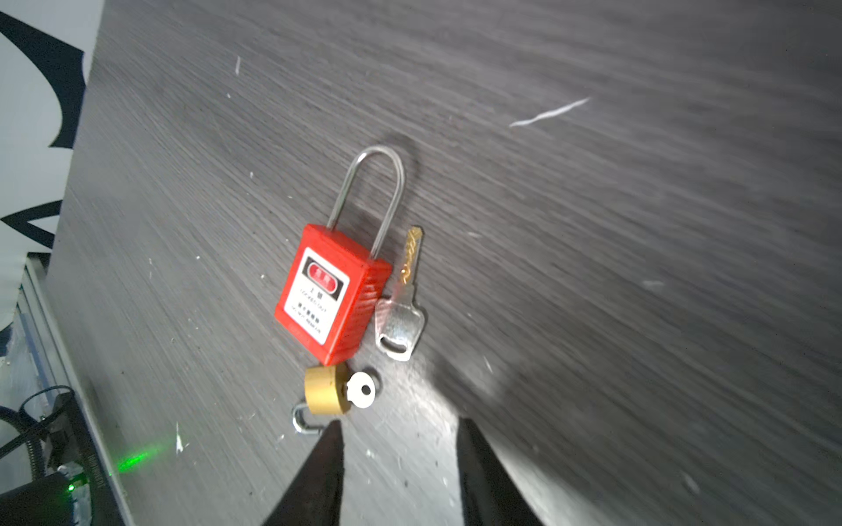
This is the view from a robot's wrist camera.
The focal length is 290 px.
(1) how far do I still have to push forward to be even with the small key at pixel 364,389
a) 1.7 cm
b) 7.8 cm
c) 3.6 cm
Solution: c)
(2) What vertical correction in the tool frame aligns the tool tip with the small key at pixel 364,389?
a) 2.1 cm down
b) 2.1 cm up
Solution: a)
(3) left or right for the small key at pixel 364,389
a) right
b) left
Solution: b)
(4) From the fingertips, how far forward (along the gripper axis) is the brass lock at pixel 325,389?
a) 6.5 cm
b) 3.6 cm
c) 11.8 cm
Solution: b)
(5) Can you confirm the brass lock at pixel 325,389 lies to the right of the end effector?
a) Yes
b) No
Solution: b)
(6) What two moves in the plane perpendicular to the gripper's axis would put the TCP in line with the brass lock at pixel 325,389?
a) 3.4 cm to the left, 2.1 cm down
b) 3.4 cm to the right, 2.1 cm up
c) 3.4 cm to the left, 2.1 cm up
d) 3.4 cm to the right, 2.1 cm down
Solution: a)
